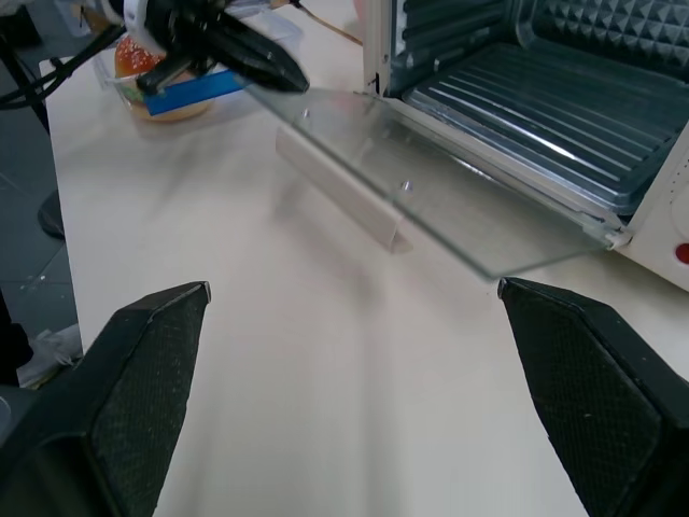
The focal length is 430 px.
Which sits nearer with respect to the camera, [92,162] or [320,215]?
[320,215]

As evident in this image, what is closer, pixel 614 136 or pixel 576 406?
pixel 576 406

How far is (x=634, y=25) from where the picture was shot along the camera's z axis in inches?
14.29

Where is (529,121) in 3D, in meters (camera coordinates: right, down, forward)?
(0.147, -0.104, 0.329)

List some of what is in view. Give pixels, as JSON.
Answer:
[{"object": "food container", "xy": [137, 100]}, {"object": "wire rack", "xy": [516, 108]}]

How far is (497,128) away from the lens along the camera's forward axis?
1.077 ft

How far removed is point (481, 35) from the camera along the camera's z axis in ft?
1.351

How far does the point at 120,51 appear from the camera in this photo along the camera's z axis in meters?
0.404

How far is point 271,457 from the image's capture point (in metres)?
0.202

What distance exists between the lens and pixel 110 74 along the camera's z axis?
422 mm

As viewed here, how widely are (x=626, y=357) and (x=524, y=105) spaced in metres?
0.331

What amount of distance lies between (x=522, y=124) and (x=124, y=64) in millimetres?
359

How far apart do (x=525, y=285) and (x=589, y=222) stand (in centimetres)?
19.1

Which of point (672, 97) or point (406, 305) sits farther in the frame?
point (672, 97)

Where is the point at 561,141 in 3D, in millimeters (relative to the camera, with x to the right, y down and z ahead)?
(161, -82, 307)

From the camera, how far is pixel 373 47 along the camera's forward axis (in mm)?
360

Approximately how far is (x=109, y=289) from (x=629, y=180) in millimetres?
349

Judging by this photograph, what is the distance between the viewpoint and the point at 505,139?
32.0 cm
